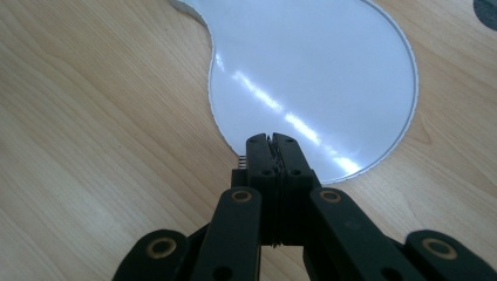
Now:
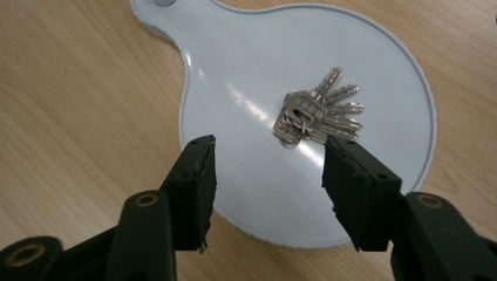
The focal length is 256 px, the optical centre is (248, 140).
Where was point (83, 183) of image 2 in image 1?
[124, 139]
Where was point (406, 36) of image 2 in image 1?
[398, 15]
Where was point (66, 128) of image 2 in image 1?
[105, 92]
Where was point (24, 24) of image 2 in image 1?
out of view
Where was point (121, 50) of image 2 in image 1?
[151, 24]
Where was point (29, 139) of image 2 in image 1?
[73, 102]
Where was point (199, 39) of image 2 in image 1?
[223, 14]
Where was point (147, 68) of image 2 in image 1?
[175, 40]
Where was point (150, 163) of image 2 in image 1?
[182, 122]
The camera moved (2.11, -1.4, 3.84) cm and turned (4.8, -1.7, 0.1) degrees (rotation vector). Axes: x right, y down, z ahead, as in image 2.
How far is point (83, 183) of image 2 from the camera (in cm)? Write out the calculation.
Match in image 1: (124, 139)
Lens distortion: small
With the camera's turn undone = (124, 139) rotated by (-4.8, 1.7, -0.1) degrees = (133, 161)
Shift in x = 133 − 83 = 50 px
Pixels from centre = 133 − 248 = -115 px
Depth = (focal length × move right − pixels from centre × move ahead) ÷ shift = (256 × 2.11 − (-115) × 3.84) ÷ 50 = (540.16 − (-441.6)) ÷ 50 = 981.76 ÷ 50 = 19.6 cm
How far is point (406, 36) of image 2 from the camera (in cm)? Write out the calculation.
Match in image 1: (398, 15)
Lens distortion: small
With the camera's turn undone = (398, 15) rotated by (-4.8, 1.7, -0.1) degrees = (402, 38)
Shift in x = 402 − 406 = -4 px, too small to triangulate
Depth by eye ≈ 18.5 cm
